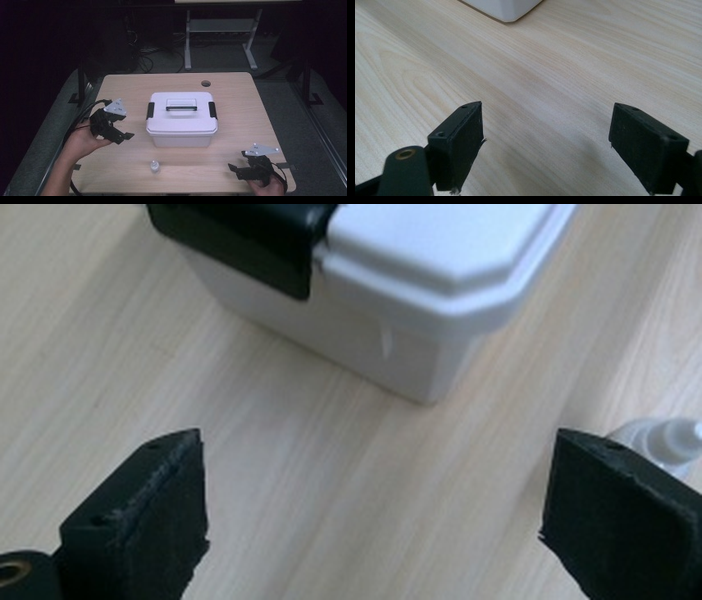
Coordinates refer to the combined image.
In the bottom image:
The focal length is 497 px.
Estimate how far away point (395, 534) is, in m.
0.257
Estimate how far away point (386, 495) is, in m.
0.263
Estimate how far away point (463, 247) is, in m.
0.134
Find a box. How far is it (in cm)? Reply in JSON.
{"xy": [443, 221], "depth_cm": 13.7}
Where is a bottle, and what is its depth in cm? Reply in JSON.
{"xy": [664, 440], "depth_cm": 18.3}
